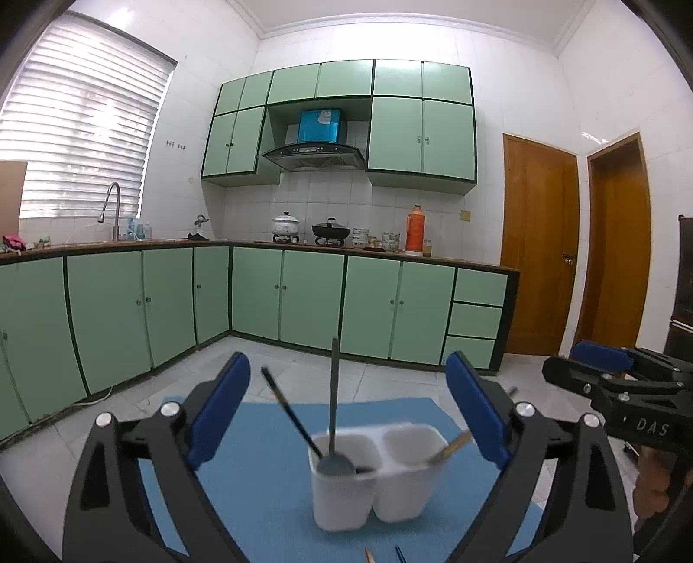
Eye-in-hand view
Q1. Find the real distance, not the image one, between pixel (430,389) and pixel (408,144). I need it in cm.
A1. 162.9 cm

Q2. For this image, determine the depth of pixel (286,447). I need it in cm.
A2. 35.8 cm

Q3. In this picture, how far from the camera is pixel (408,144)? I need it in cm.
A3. 163.9 cm

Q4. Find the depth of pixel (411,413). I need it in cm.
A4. 48.4 cm

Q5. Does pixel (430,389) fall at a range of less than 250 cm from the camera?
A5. yes

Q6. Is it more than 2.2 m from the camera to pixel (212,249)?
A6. no

